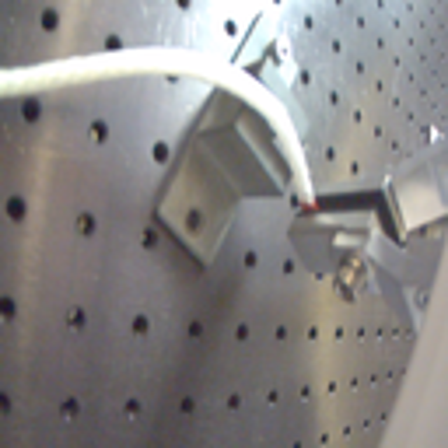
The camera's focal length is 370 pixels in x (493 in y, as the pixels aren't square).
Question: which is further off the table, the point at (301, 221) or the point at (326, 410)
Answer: It's the point at (301, 221).

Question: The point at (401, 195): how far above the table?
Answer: It's 7.0 cm up.

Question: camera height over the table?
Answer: The camera is at 12.5 cm.

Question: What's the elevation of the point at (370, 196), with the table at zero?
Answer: It's 6.1 cm up.

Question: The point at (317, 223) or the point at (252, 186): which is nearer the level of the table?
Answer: The point at (252, 186) is lower.

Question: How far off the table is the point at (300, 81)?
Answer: Its height is 0.0 cm.

